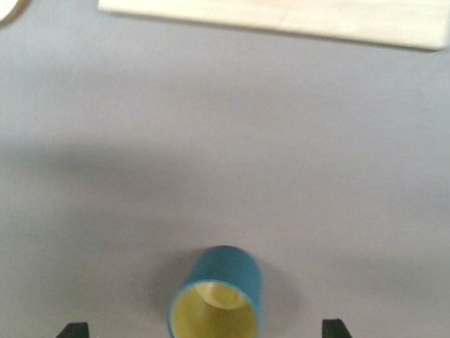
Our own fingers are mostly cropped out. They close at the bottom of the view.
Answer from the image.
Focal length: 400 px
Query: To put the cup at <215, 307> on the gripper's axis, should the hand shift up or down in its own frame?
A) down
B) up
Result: A
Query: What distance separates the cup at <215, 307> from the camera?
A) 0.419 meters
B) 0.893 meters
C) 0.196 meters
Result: A
